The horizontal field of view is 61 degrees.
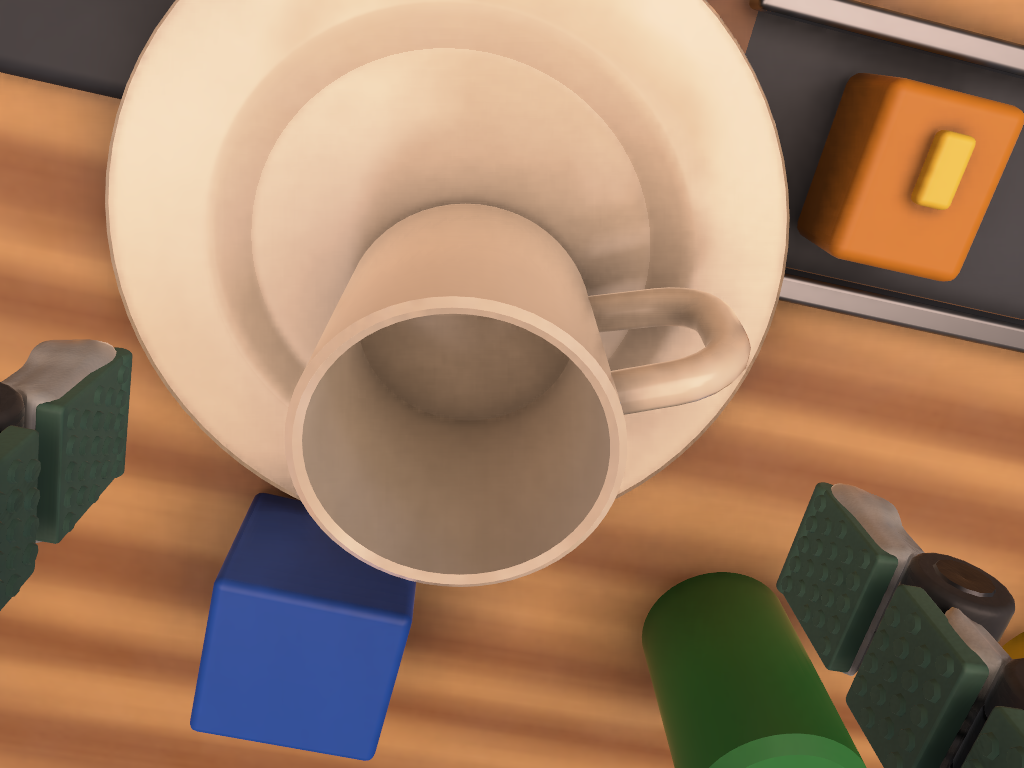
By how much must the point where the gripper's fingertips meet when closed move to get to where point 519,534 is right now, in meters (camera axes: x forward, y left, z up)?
(0.080, -0.008, -0.024)

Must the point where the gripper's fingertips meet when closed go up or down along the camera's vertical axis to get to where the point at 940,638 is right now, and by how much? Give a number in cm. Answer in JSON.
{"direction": "down", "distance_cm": 1.8}

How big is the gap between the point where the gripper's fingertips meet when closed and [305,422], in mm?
68

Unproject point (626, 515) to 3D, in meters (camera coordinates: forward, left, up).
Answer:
(0.314, -0.041, -0.048)

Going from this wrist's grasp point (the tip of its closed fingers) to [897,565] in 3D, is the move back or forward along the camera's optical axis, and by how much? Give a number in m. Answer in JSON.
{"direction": "back", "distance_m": 0.018}

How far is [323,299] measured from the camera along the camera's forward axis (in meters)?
0.27

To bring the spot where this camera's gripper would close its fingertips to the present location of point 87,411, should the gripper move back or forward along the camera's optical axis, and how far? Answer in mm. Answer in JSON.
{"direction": "back", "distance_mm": 25}

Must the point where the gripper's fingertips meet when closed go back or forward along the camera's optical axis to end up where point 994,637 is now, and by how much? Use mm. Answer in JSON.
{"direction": "back", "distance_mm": 26}

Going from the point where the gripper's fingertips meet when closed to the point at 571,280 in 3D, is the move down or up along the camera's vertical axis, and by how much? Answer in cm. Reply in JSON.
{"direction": "up", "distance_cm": 4.3}

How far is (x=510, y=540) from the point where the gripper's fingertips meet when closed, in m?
0.08

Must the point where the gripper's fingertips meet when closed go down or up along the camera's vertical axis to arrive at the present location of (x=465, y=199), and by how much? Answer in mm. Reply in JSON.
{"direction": "up", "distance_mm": 70}

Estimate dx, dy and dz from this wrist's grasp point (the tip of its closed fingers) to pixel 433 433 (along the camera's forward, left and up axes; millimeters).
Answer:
(126, 19, 0)

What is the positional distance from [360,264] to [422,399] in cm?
5.5

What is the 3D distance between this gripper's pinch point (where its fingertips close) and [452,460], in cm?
11.6

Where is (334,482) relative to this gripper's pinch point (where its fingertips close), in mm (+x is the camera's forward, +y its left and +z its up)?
(72, 39, -9)

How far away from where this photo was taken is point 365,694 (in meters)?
0.27

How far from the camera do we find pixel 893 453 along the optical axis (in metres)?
0.31

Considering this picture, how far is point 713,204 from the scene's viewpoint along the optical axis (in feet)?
0.82

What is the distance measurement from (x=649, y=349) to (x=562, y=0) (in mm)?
106

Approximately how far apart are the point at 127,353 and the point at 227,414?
0.492ft
